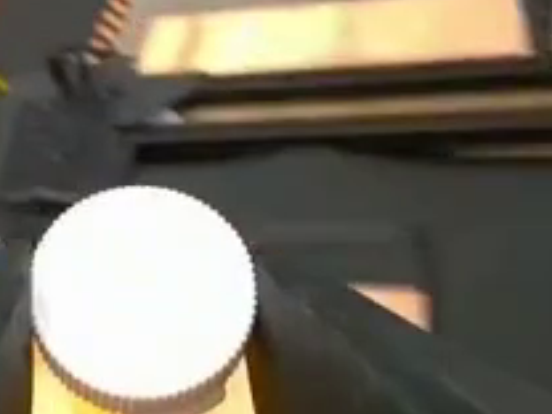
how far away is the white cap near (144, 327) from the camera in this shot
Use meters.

Depth: 0.090 meters.

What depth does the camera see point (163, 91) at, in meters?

0.636 meters or so.

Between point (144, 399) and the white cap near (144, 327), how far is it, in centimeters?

Straight line: 0.7 centimeters.

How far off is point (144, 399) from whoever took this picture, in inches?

Looks like 3.5 inches.

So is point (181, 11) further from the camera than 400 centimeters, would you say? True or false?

False.

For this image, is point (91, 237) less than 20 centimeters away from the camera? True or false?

True.

